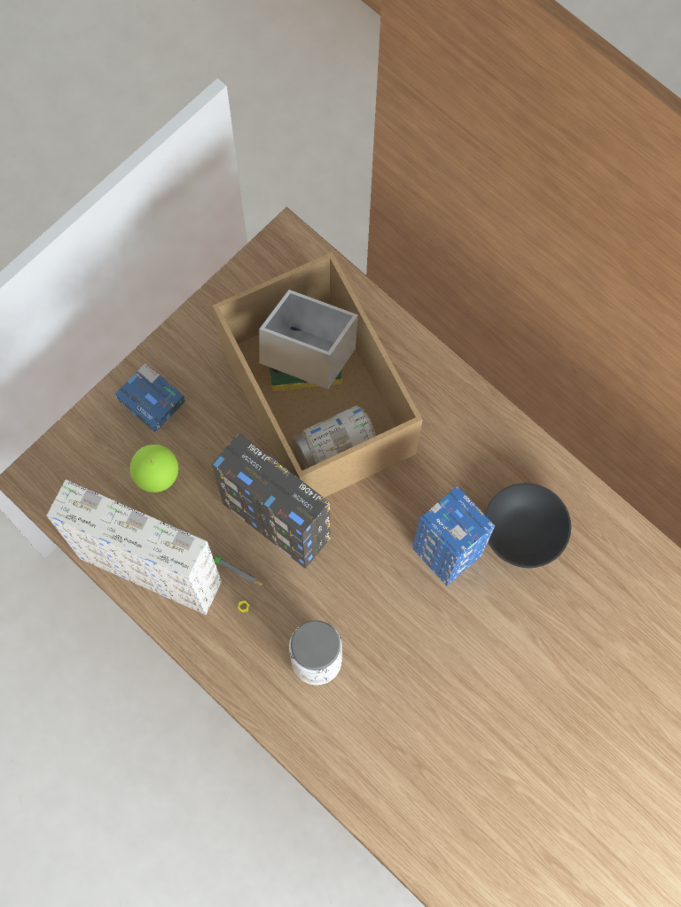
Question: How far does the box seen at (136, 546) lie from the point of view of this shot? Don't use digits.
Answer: one hundred eighty-seven centimetres

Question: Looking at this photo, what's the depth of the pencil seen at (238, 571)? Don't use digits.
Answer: two hundred twelve centimetres

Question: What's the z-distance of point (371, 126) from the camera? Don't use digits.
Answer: three hundred thirty-eight centimetres

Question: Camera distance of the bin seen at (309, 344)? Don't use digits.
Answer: two hundred ten centimetres

